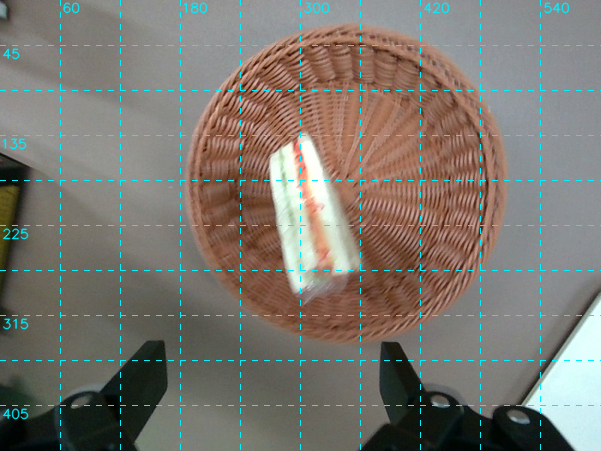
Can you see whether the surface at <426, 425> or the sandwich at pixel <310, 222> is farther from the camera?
The more distant is the sandwich at pixel <310, 222>.

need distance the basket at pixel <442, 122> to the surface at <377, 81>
Looks like 71 millimeters.

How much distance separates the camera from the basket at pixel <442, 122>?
It's about 336 millimeters away.

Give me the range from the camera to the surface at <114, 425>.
The depth is 89 millimeters.

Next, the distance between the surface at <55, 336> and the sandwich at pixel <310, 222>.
~416 millimeters

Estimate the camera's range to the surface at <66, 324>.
It's 479 millimeters away.

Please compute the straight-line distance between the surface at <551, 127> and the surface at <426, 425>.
Approximately 357 millimeters.

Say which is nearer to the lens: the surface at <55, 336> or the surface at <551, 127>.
The surface at <551, 127>, by the look of it.

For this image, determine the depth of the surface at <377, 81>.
It's about 343 millimeters away.

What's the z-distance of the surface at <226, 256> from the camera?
Close to 381 millimeters.

